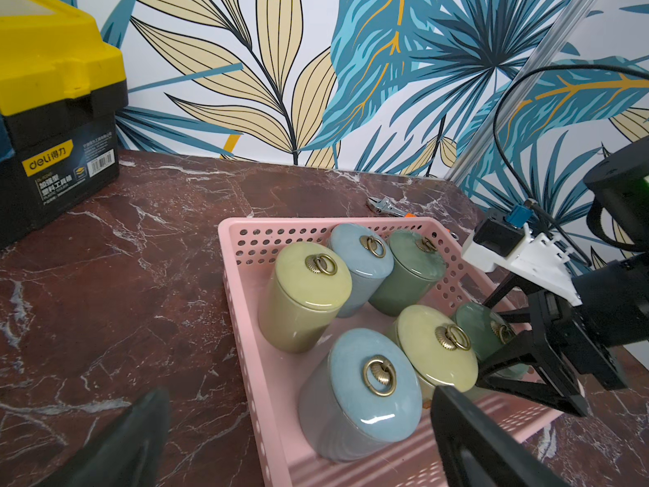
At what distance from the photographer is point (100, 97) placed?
0.271 m

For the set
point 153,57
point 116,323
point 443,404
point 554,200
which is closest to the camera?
point 443,404

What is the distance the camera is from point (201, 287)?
30.9 cm

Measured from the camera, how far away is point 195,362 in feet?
0.842

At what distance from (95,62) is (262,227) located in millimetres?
224

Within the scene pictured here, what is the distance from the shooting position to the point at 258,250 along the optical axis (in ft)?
1.068

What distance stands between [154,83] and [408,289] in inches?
18.34

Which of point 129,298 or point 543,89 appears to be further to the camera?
point 543,89

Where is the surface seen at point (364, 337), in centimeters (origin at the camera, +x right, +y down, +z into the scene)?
(3.3, 7.4, 23.8)

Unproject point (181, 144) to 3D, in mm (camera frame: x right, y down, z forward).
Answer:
(-261, -168, 478)

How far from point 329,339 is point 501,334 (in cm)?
17.9

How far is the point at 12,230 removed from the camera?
245mm

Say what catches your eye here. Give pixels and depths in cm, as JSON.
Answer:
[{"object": "basket", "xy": [248, 238], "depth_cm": 30.5}, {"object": "tea canisters", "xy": [371, 406], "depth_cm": 19.9}]

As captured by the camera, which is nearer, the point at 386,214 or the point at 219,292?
the point at 219,292

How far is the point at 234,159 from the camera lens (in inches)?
20.05

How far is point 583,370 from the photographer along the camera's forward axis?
0.240 meters

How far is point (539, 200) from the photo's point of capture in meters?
0.727

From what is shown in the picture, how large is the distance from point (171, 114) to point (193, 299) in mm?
317
